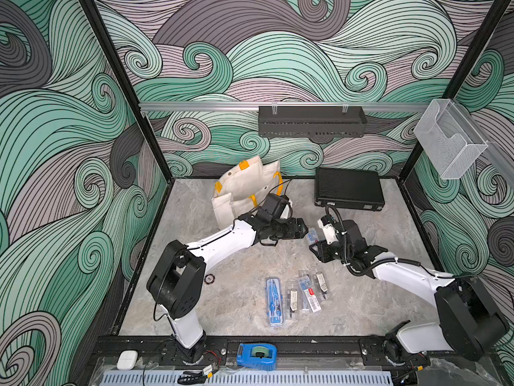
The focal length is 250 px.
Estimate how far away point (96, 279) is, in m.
0.778
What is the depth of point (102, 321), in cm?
80.1
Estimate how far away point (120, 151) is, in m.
0.897
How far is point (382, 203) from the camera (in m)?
1.055
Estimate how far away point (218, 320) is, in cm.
81.2
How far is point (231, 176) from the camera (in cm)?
98.9
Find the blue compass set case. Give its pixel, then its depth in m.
(274, 294), 0.852 m
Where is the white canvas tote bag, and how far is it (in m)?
(246, 187), 1.070 m
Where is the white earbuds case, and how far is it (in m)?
(127, 360), 0.718 m
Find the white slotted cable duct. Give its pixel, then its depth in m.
(107, 379), 0.710 m
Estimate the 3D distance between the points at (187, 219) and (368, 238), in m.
0.778
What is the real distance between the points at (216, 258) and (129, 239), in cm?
61.4
